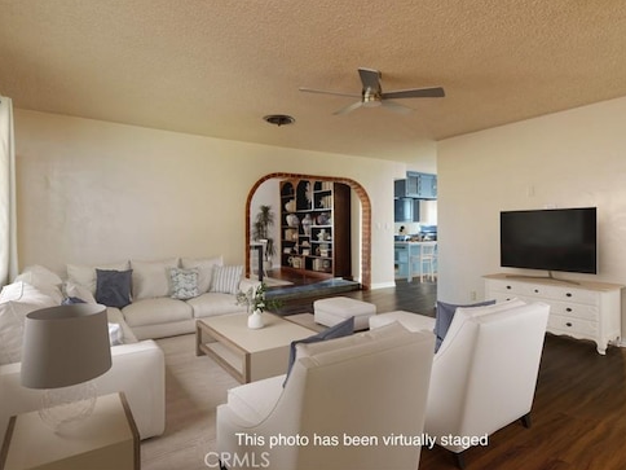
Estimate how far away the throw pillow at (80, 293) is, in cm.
365.2
